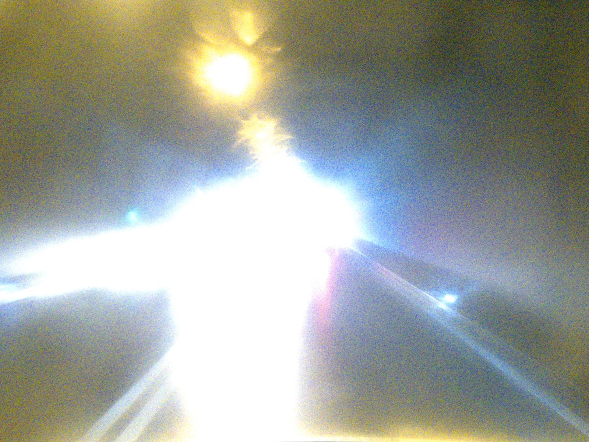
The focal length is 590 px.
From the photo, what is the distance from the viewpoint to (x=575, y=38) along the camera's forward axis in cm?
759

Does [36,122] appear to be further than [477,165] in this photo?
Yes

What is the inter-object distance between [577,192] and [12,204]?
11.8 meters

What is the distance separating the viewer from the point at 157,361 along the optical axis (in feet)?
20.8

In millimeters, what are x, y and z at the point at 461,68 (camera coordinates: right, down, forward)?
(3563, -3109, 12530)

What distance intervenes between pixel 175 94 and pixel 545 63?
38.8ft

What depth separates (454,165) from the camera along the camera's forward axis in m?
15.3

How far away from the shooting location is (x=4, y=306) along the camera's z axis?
9.94m

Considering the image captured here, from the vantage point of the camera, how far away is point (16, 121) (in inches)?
529

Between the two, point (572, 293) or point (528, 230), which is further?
point (528, 230)

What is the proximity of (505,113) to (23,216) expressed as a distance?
1080 centimetres

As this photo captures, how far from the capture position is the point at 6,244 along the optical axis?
13369mm

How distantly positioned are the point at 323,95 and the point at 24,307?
10.5 m

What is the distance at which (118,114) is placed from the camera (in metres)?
18.9

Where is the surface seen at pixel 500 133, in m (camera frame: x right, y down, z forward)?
(3.99, -1.61, 11.30)

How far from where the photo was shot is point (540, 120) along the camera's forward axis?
920cm

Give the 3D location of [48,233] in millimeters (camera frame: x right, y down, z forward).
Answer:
(-6267, 309, 15460)

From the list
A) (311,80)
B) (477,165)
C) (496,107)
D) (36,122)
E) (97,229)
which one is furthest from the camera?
(97,229)

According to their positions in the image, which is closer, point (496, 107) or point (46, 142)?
point (496, 107)

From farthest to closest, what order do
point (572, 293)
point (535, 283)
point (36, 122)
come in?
1. point (36, 122)
2. point (535, 283)
3. point (572, 293)

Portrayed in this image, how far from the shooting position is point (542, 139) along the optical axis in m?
9.47

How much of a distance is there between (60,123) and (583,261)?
1281cm

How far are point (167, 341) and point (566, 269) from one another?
5648mm
